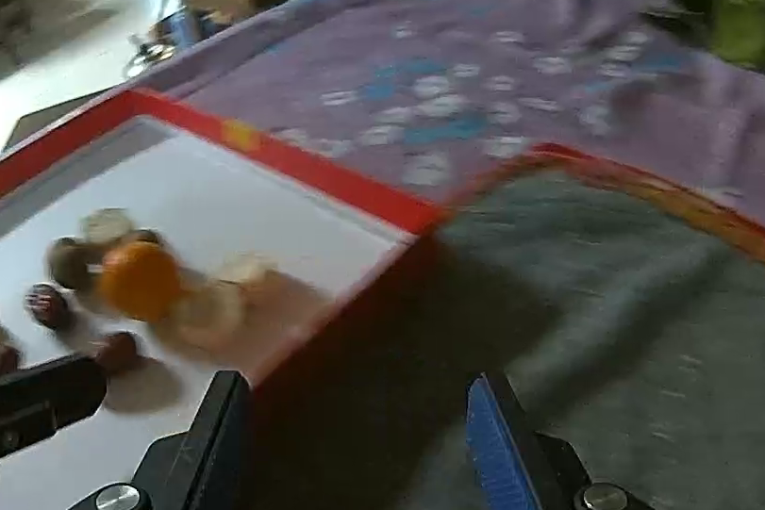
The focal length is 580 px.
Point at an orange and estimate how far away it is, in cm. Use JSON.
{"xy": [138, 284], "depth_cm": 22.2}
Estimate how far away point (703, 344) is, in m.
0.201
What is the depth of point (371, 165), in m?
0.321
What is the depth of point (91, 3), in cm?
318.2
